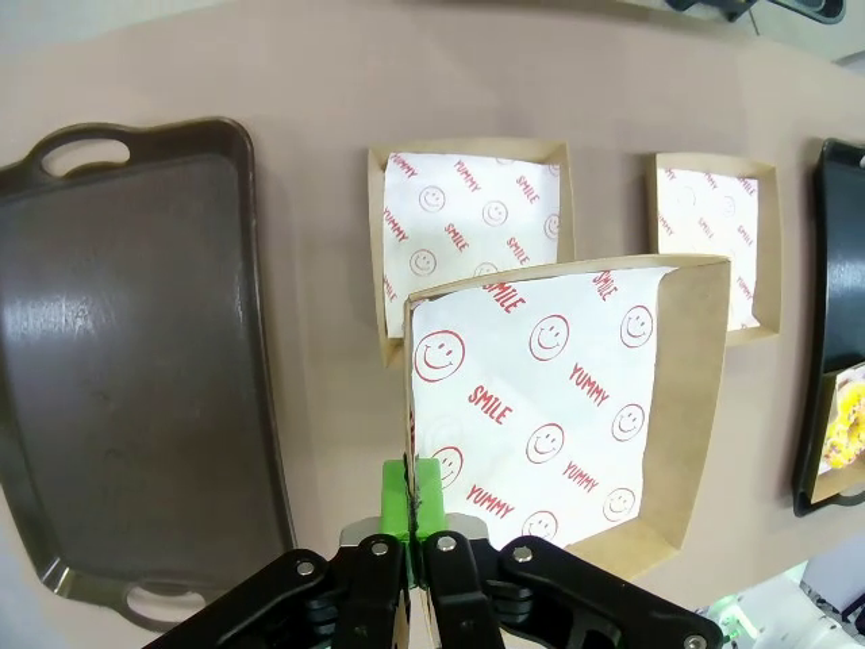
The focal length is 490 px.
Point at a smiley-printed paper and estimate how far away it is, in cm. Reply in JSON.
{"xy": [464, 217], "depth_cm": 32.8}
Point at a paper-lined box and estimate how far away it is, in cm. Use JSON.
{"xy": [712, 203], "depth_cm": 34.4}
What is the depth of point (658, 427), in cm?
19.0
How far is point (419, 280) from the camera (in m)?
0.33
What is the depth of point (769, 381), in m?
0.39
